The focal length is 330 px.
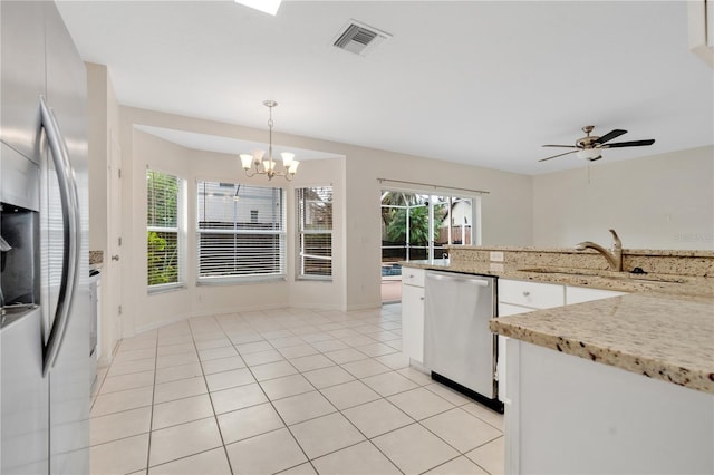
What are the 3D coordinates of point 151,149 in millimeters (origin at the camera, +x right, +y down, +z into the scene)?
(-2483, -1057, 4020)

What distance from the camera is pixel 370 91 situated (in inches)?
133

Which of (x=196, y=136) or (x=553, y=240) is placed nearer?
(x=196, y=136)

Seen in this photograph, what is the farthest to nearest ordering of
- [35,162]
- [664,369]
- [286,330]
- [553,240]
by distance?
[553,240]
[286,330]
[35,162]
[664,369]

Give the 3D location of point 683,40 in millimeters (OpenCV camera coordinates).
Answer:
(2449, -1477, 2500)

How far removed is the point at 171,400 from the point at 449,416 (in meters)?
1.84

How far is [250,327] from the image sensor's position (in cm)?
408

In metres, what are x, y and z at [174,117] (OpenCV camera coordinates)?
(-2.13, -1.40, 3.90)

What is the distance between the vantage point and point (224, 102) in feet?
11.7

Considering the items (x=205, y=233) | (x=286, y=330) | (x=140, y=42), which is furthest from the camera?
(x=205, y=233)

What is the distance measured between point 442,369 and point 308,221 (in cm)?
343

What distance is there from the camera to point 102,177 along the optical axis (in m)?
2.89

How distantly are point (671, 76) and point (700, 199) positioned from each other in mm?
3597

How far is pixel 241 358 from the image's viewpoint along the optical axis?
3027 mm

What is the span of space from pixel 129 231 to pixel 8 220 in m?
3.32

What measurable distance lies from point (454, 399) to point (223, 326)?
2959mm

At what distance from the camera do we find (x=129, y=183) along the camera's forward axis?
12.2 ft

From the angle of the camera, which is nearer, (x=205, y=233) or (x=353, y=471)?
(x=353, y=471)

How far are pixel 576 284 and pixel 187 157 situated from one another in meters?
4.71

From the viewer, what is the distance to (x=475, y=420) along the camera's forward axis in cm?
204

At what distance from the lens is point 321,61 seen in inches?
110

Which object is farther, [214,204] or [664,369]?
[214,204]

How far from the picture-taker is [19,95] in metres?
0.74
